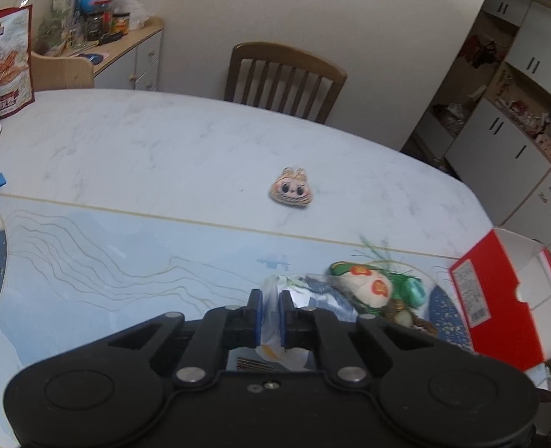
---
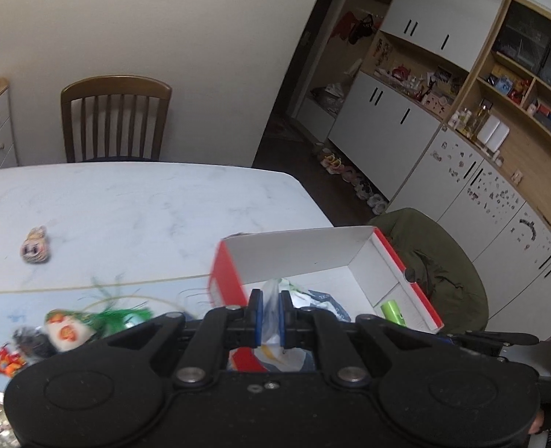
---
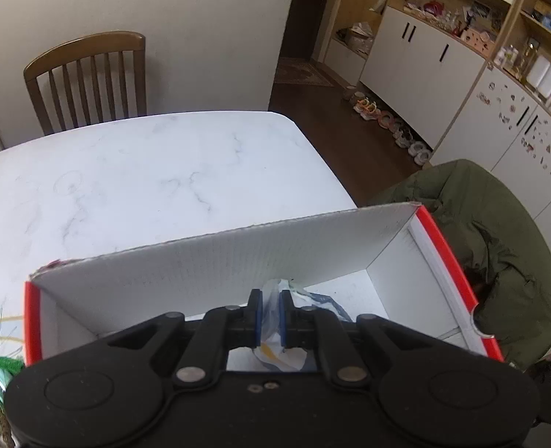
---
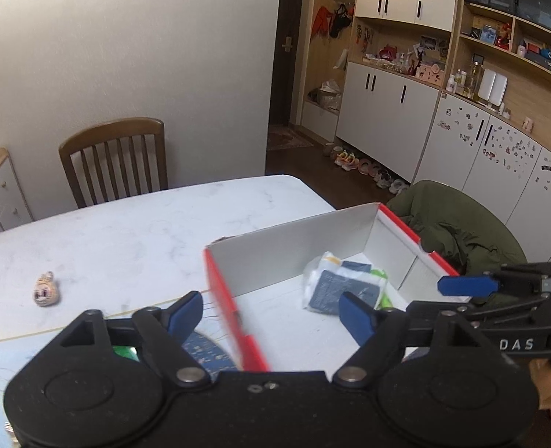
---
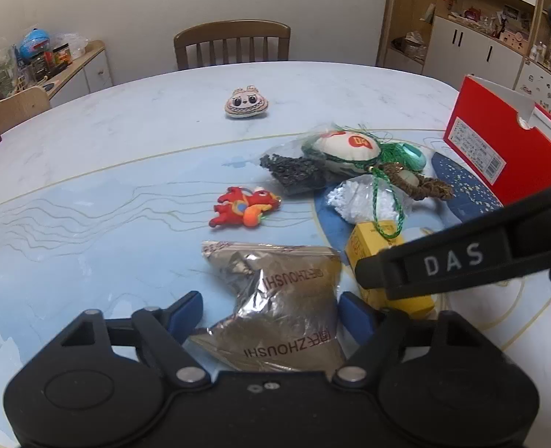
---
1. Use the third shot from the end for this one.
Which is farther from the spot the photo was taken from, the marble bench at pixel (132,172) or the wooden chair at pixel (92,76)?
The wooden chair
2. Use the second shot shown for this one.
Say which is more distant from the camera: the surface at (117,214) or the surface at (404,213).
The surface at (404,213)
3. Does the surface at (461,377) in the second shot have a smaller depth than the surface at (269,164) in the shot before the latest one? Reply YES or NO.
YES
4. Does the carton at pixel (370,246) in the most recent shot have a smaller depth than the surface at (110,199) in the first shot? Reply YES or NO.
YES
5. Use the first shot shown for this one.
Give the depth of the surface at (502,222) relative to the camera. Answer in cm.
165.5 centimetres
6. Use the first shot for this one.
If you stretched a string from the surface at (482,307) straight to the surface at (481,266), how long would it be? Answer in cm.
6.0 centimetres
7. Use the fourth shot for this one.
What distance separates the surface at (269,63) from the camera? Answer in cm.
115.1 centimetres
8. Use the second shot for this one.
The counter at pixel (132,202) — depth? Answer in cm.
45.1 centimetres
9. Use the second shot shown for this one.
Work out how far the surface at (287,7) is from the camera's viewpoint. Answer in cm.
93.5 centimetres
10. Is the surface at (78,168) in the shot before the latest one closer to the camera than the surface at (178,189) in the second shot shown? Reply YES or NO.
NO
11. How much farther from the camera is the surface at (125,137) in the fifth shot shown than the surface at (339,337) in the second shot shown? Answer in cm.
22.7 centimetres
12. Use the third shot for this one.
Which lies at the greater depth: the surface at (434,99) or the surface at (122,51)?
The surface at (434,99)
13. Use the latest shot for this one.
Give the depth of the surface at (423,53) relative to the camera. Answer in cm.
201.8 centimetres
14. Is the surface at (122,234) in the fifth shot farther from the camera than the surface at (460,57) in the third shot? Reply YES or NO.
NO
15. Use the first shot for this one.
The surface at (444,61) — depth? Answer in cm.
96.7 centimetres
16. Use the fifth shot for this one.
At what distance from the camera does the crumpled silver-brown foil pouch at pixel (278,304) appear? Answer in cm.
12.9 centimetres
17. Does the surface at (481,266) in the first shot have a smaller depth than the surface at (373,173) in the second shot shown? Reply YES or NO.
YES
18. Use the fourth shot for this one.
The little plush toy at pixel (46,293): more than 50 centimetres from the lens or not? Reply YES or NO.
NO
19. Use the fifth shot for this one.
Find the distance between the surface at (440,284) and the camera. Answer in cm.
8.9 centimetres
